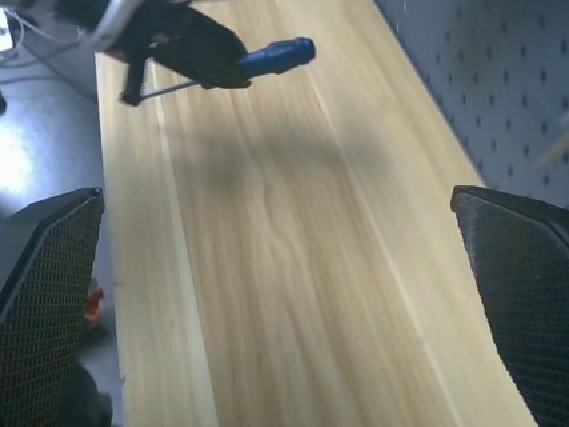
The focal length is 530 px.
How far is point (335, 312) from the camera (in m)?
0.340
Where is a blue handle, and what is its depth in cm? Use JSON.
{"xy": [280, 56], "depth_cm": 35.1}
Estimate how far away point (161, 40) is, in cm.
31.5
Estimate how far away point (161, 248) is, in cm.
36.7
